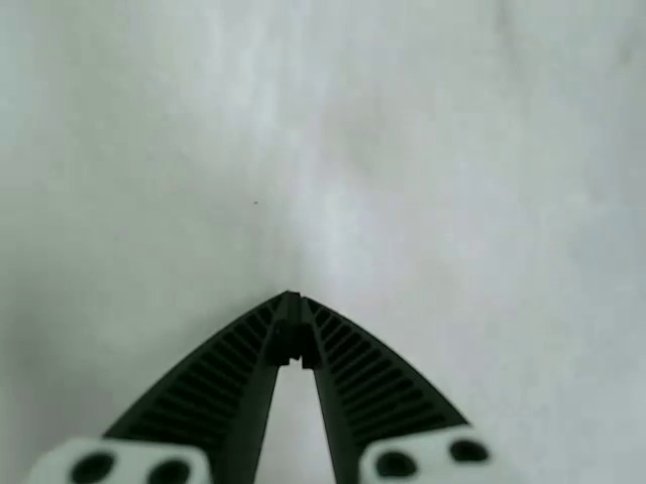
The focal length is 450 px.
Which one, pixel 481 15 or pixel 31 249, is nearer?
pixel 481 15

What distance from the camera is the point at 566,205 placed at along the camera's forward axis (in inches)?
4.68

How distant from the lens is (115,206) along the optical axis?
133 mm

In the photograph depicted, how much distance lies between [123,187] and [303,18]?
0.068m

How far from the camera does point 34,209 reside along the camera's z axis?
13.6cm

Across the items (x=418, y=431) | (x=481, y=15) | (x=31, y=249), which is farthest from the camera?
(x=31, y=249)

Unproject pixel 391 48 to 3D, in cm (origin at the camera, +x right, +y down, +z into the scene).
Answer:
(1.8, -5.0, 11.8)

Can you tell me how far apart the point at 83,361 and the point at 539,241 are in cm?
13.8

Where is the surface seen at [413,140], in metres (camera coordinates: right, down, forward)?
(0.024, -0.027, 0.121)

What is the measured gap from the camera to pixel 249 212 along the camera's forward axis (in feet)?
0.422

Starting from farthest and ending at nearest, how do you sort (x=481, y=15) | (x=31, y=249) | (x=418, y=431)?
(x=31, y=249) → (x=481, y=15) → (x=418, y=431)

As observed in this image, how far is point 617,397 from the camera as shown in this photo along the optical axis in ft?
0.411

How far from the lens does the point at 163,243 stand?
0.133 meters

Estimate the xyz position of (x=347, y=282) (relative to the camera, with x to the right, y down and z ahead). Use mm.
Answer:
(7, 12, 128)

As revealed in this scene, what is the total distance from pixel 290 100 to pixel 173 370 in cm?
7.4

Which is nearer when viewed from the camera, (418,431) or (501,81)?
(418,431)

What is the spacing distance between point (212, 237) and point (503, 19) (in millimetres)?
95

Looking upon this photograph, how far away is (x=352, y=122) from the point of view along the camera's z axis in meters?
0.122

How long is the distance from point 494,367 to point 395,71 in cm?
8.5

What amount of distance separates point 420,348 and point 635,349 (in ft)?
0.186

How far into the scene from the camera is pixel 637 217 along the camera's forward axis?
0.117 metres

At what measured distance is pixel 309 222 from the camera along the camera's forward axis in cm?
12.7

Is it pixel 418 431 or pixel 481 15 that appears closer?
pixel 418 431
